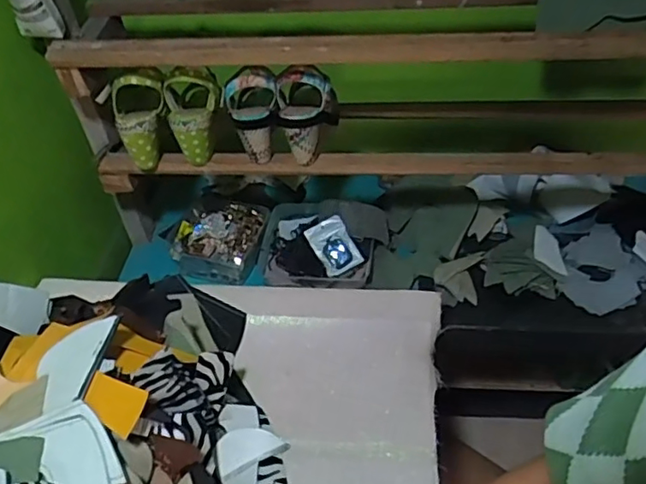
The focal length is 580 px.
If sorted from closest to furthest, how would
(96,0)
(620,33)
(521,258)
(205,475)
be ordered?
(205,475) → (620,33) → (96,0) → (521,258)

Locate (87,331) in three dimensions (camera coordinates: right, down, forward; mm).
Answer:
(-264, 101, 660)

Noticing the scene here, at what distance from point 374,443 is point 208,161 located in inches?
19.61

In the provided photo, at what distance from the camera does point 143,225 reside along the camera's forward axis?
1.15m

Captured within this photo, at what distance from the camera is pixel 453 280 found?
3.298ft

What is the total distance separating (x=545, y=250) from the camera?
3.364 feet

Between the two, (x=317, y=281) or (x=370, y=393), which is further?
(x=317, y=281)

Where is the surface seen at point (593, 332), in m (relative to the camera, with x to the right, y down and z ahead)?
(0.428, 0.143, 0.915)

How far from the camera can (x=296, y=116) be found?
0.85 metres

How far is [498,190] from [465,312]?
0.978 feet

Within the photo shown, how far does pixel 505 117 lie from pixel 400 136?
201 millimetres

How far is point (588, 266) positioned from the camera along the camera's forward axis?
1.00m

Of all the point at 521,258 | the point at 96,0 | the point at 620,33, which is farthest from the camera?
the point at 521,258

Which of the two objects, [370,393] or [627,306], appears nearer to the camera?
[370,393]

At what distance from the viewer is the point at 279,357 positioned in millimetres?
806

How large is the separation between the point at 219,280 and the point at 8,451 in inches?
20.09

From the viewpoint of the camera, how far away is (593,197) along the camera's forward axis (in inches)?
43.72

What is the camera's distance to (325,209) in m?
1.11

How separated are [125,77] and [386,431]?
607 millimetres

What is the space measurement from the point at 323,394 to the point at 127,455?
0.26 meters

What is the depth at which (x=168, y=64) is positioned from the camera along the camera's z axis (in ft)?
2.68

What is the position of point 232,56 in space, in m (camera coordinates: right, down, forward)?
(-0.123, -0.252, 0.794)

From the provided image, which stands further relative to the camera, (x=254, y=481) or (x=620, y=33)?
(x=620, y=33)
